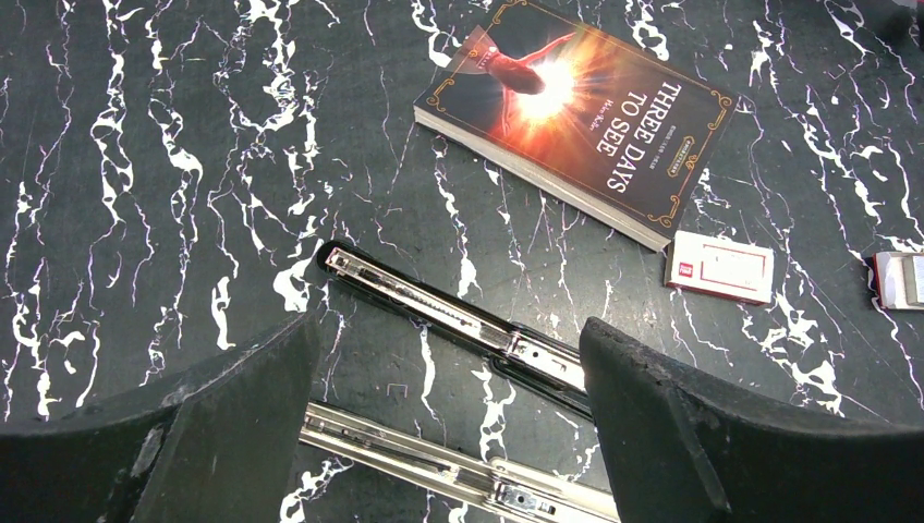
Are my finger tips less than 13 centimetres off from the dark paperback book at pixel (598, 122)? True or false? False
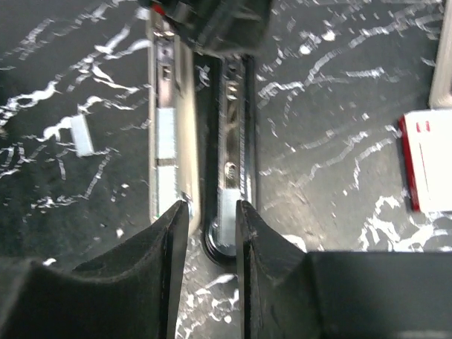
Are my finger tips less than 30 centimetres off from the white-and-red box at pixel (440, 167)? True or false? True
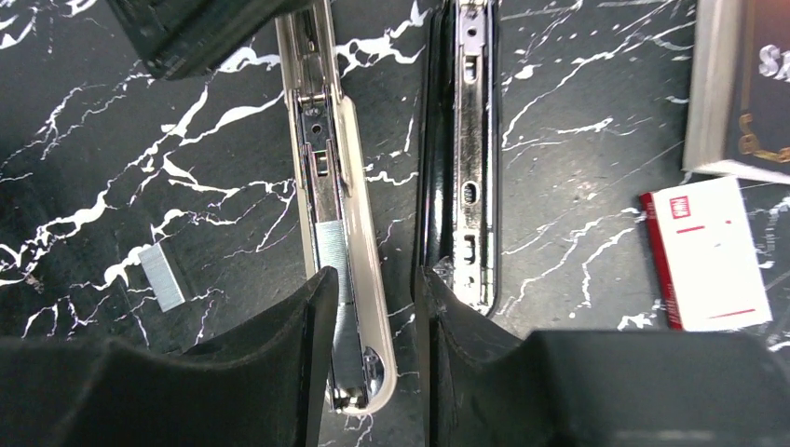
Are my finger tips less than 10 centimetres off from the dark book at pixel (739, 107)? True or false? False
